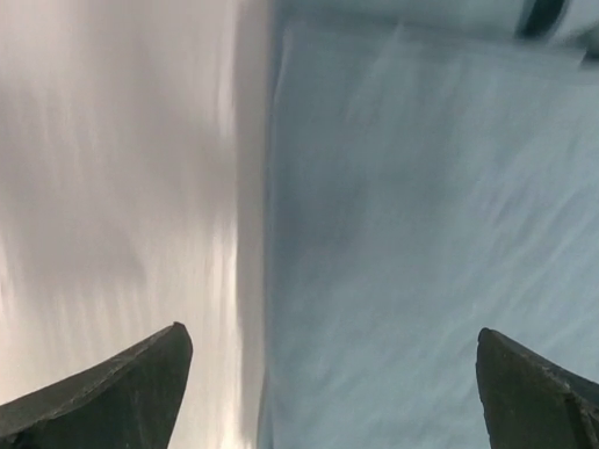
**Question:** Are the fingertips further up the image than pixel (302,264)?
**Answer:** No

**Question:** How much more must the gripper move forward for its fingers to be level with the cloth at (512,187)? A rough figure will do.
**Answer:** 9 cm

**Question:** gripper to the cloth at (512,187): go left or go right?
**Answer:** Right

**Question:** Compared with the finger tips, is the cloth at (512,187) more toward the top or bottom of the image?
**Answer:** Top

